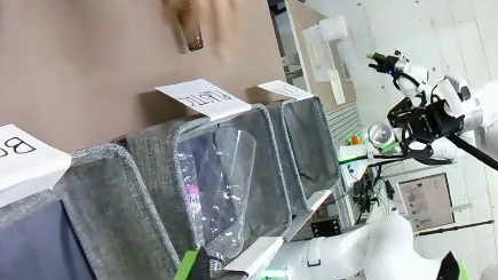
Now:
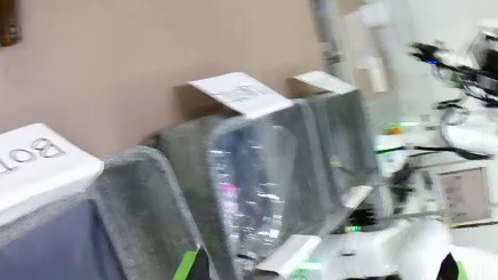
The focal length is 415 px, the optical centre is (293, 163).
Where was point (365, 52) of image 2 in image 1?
[325, 65]
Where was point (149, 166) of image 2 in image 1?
[116, 163]
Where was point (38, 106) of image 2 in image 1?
[9, 108]
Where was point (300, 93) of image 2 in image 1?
[262, 100]
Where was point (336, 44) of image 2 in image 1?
[295, 58]
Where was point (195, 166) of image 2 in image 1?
[160, 167]
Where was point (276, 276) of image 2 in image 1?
[244, 275]
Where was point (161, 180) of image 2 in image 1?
[129, 177]
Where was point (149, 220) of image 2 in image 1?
[117, 219]
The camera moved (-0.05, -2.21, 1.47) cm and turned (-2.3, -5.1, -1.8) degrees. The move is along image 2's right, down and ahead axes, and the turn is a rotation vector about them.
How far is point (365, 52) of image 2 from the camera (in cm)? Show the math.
Match in image 1: (325, 65)
Lens distortion: small
Without the rotation = (325, 65) rotated by (2.3, 5.1, 1.8) degrees = (366, 48)
Shift in y = 48 - 52 = -4 px, too small to triangulate
Depth ≈ 228.5 cm
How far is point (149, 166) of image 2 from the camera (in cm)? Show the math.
Match in image 1: (116, 163)
Lens distortion: too large to triangulate
Depth ≈ 37.5 cm
